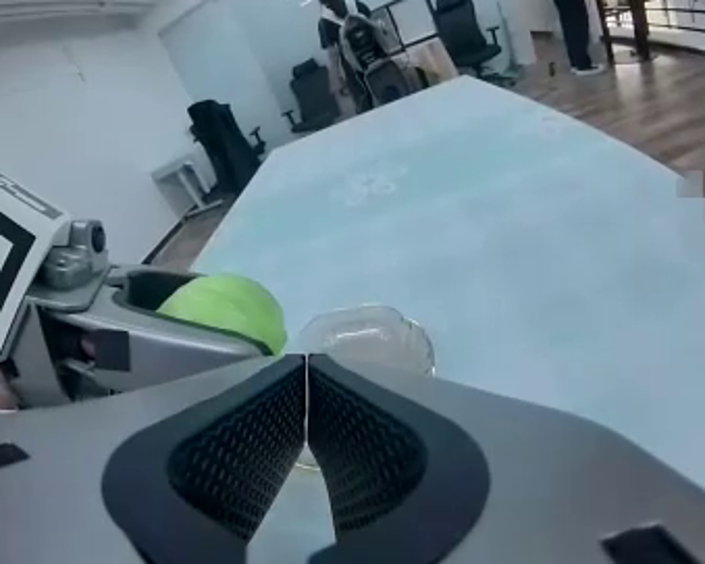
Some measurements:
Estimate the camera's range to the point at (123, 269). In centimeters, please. 18.9 cm, roughly.
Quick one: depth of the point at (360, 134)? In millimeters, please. The point at (360, 134) sits about 880 mm away.
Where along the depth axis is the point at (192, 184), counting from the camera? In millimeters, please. Somewhere near 3255 mm.
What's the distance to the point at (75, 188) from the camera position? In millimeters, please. I'd say 2193 mm.
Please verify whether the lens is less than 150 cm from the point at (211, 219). No
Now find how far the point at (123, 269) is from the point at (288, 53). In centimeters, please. 396.7 cm
